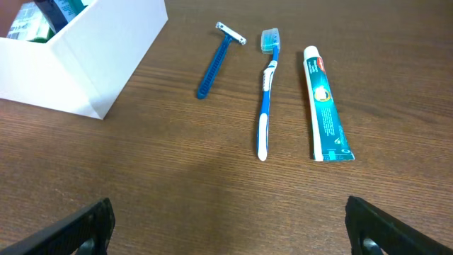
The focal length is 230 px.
Out of the toothbrush at (270,35) and the toothpaste tube at (333,149), which is closer to the end effector?
Answer: the toothpaste tube
Up or down, going by the wrist camera, to point the end effector at the blue disposable razor at (231,35)?
Answer: up
How much reach is still needed along the approach axis to get level with the blue disposable razor at (231,35)?
Answer: 248mm
